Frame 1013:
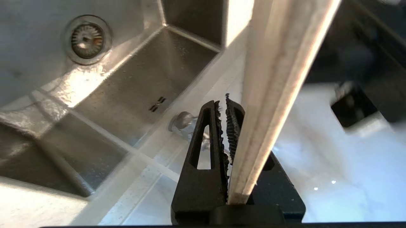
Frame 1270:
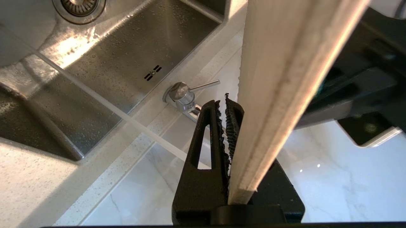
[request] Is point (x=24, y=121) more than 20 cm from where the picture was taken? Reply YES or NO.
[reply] YES
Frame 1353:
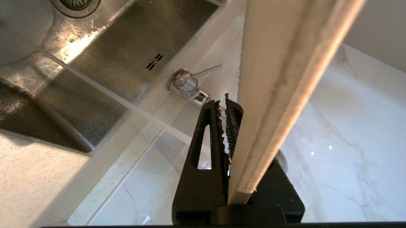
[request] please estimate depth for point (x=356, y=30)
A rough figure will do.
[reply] around 56 cm
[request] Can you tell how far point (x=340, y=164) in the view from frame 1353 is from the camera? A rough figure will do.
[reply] around 49 cm
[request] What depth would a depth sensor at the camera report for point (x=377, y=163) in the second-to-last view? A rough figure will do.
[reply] around 52 cm
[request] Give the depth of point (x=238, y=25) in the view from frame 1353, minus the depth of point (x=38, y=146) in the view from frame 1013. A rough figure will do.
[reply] 19 cm
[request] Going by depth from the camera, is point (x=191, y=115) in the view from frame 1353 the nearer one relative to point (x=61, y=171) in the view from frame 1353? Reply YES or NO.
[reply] NO
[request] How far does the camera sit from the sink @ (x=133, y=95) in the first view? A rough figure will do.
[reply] around 53 cm
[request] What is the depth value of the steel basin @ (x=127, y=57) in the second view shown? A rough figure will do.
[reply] around 51 cm
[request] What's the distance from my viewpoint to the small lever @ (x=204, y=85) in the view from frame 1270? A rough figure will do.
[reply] around 44 cm
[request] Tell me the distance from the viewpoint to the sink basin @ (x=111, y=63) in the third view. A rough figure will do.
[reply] around 49 cm
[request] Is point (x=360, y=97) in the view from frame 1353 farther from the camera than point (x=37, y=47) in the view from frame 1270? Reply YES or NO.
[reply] YES
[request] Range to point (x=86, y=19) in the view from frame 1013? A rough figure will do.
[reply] around 43 cm
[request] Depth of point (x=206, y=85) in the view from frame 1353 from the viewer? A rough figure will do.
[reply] around 57 cm
